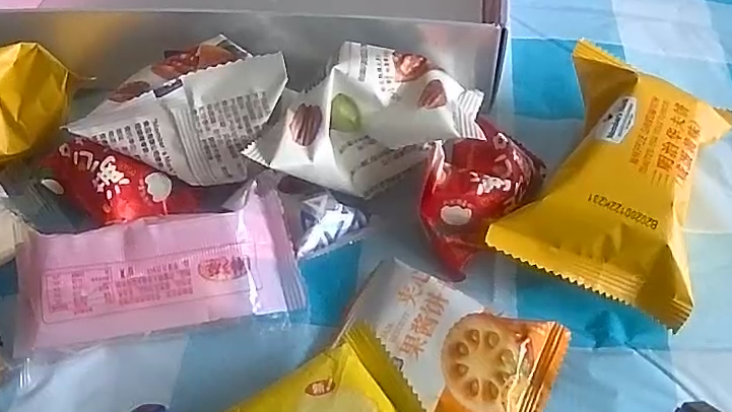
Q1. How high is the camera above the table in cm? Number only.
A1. 21.8

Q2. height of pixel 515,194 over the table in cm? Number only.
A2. 2.5

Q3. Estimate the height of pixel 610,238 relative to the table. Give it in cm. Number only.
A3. 2.7

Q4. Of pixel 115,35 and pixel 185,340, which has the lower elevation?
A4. pixel 185,340

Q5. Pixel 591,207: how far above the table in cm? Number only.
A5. 3.3

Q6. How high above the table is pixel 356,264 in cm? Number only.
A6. 0.0

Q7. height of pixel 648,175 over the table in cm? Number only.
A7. 3.9

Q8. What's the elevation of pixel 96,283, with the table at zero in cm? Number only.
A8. 3.0

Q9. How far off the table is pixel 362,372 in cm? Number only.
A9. 2.0

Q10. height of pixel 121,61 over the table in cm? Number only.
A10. 1.8

